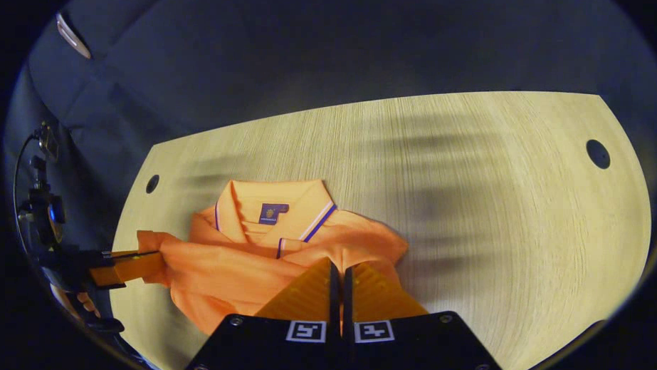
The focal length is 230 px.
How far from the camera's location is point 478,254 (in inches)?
6.90

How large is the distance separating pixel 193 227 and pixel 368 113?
0.324m

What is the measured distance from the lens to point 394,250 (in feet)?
0.655

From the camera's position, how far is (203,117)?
391 mm

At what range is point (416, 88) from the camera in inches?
11.14

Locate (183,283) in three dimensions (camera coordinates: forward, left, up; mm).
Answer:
(204, 168, -134)

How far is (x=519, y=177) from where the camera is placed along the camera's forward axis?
0.631 ft

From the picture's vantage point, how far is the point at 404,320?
6.9 centimetres

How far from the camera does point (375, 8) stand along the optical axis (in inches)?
6.53

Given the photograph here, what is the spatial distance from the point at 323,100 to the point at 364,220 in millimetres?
221

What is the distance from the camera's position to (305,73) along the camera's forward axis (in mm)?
277

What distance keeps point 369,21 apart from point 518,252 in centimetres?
31.3

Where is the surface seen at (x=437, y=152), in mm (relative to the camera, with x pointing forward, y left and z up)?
(247, -129, 42)

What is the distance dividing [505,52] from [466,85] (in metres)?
0.088

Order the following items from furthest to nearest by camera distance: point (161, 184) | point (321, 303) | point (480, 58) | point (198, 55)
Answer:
1. point (161, 184)
2. point (198, 55)
3. point (480, 58)
4. point (321, 303)

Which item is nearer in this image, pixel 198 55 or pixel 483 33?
pixel 483 33

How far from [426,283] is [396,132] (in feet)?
0.682

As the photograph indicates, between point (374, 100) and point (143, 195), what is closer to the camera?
point (374, 100)

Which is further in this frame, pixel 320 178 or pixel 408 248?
pixel 320 178

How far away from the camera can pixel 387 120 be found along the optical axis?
0.297 metres

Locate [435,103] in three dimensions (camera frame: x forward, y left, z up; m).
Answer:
(0.283, -0.153, 0.129)

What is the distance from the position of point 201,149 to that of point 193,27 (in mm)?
283

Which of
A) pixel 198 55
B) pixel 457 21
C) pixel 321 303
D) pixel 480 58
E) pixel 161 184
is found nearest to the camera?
pixel 321 303
